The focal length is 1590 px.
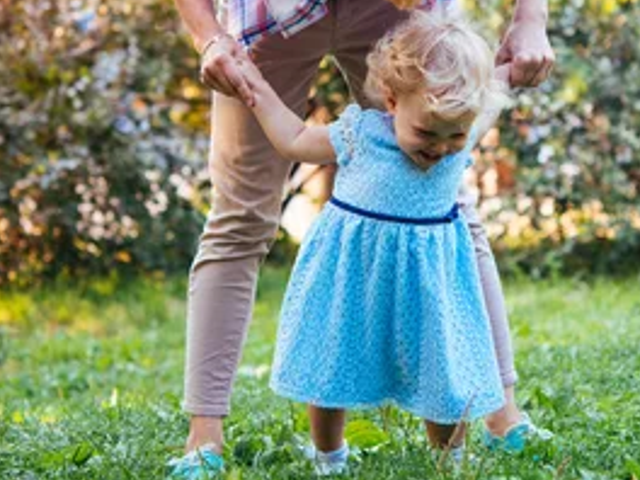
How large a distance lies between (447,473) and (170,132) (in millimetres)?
5923

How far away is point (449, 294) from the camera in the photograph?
362 cm

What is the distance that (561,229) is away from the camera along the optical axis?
9.03 meters

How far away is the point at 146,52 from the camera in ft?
30.4

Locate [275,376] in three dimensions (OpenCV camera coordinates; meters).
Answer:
(-0.10, 0.31, 3.63)

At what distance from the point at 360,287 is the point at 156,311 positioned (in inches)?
190

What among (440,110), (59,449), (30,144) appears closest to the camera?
(440,110)

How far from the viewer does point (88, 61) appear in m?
8.97

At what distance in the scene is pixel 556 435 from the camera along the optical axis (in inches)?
158

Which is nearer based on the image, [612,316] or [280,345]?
[280,345]

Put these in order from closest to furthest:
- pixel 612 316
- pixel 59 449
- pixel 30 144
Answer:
pixel 59 449 → pixel 612 316 → pixel 30 144

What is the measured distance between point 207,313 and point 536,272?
5.09m

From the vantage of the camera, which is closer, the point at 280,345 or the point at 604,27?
the point at 280,345

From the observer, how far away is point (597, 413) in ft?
14.3

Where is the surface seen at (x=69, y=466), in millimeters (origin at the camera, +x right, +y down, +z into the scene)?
(-617, 557, 3958)

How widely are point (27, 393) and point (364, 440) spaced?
2468mm

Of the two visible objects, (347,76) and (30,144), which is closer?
(347,76)

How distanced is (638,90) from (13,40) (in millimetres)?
3488

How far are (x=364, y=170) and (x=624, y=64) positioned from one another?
18.9ft

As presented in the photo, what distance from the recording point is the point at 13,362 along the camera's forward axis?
711 centimetres

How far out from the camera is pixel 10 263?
29.4 ft

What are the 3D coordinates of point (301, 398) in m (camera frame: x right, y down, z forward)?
(-0.04, 0.36, 3.62)

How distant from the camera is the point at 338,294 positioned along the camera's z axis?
3.61 meters
